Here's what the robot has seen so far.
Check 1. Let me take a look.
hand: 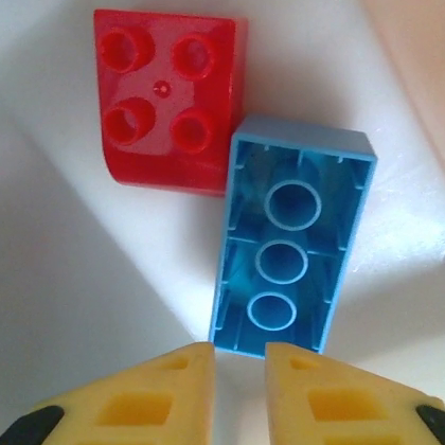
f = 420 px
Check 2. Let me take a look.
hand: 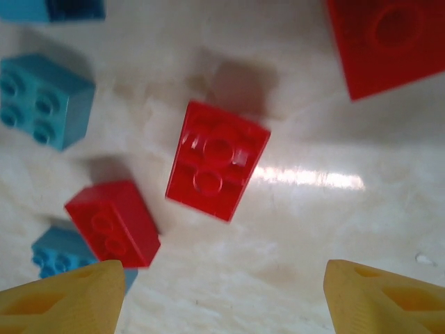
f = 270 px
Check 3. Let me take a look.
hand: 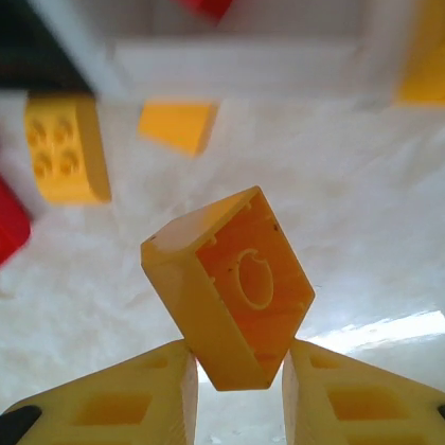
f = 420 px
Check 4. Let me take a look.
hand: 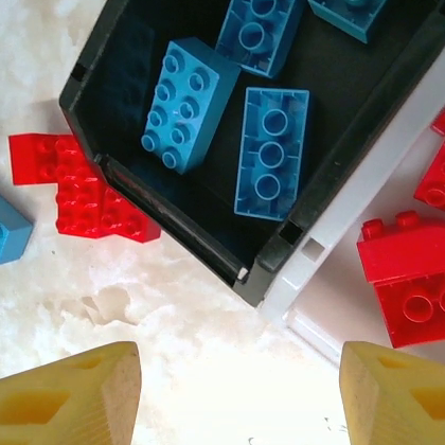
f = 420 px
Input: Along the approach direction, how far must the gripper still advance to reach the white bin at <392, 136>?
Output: 0.064 metres
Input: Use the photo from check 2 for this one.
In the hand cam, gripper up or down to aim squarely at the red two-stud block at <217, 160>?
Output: up
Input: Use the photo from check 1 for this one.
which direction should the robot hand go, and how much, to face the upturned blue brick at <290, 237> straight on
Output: right by 0.013 metres, then up by 0.020 metres
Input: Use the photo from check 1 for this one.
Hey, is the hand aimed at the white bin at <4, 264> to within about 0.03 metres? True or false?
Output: false
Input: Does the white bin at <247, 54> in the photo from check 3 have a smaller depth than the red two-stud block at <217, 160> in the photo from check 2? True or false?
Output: false
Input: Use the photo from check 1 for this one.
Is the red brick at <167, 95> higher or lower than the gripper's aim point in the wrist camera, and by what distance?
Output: up by 0.054 metres
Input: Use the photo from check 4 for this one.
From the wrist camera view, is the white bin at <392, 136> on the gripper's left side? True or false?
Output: false
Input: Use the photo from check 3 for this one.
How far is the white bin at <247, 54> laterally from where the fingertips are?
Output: right by 0.003 metres
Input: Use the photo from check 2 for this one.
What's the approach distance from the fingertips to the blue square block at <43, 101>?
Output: 0.049 metres
